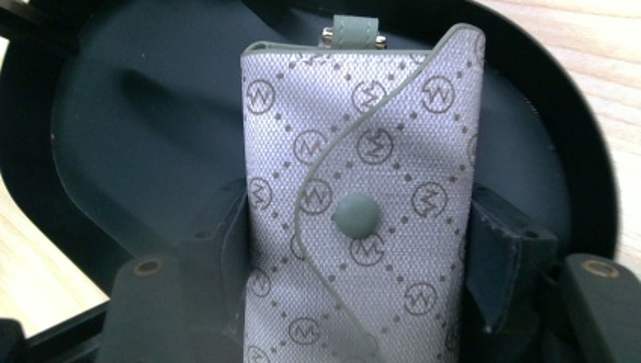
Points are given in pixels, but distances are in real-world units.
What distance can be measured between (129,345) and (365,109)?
0.061 metres

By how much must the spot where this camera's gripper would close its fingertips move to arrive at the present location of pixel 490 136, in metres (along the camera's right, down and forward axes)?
(0.050, -0.022, 0.000)

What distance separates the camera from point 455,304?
0.083m

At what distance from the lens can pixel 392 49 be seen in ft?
0.426

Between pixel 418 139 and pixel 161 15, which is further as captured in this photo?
pixel 161 15

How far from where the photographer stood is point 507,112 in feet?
0.364

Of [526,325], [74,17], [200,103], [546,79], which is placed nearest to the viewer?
[526,325]

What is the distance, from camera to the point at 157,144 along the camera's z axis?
0.572 ft

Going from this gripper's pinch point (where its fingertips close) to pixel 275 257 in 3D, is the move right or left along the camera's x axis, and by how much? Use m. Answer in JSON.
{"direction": "left", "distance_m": 0.020}

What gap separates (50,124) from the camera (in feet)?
0.687

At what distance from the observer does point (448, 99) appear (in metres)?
0.072

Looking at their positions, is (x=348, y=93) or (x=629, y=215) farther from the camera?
(x=629, y=215)

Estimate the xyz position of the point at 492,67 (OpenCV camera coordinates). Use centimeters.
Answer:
(6.0, -3.9, 11.3)

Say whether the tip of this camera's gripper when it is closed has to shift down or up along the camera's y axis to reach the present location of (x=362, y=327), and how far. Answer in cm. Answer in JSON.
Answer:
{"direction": "down", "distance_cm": 3.0}

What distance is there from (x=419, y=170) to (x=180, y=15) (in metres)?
0.167

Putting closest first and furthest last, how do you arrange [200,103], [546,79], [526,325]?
[526,325]
[546,79]
[200,103]

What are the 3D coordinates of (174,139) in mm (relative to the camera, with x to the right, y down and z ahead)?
(-75, -21, 170)

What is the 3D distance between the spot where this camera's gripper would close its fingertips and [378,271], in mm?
37

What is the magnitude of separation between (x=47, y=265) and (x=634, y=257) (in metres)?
0.282

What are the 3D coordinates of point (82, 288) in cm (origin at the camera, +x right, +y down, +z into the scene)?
(-13.6, 6.1, 18.6)

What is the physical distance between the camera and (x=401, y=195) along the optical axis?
76mm

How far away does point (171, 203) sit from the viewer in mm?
167

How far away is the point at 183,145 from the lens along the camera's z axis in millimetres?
167

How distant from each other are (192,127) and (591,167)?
0.523ft

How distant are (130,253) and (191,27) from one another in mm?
124

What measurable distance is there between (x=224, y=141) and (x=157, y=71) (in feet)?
0.209

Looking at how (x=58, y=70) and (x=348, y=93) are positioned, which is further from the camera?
(x=58, y=70)
